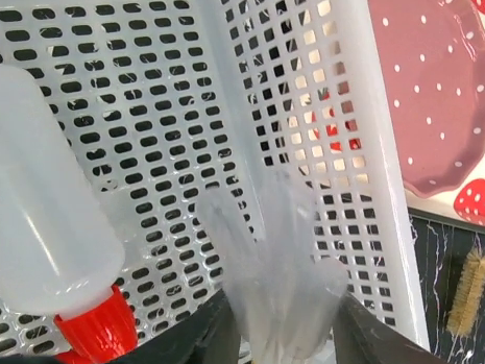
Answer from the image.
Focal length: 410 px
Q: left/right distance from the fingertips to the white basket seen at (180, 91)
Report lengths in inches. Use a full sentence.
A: Centering the tool tip on the white basket seen at (180, 91) calls for a sideways translation of 2.8 in to the left.
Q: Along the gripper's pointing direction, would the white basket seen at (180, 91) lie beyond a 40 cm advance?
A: no
